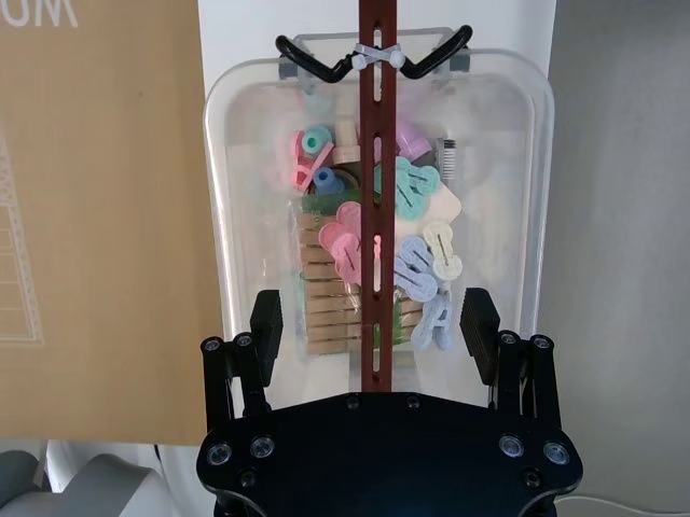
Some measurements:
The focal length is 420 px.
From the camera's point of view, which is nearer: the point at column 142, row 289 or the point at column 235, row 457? Closer: the point at column 235, row 457
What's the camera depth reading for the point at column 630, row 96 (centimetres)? I'd say 90.2 centimeters.
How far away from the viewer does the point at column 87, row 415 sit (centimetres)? Close to 52.3 centimeters.
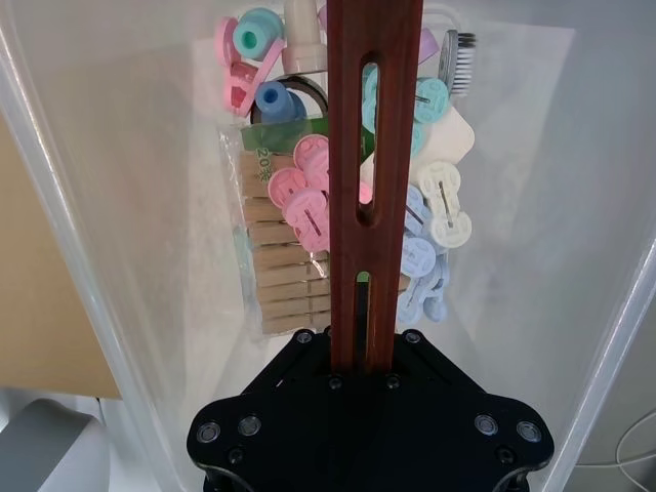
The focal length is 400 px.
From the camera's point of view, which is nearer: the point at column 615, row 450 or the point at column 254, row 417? Closer: the point at column 254, row 417
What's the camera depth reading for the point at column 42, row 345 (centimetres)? I'd say 46.6 centimeters.
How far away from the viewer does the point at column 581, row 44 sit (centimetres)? Close to 31.5 centimeters.
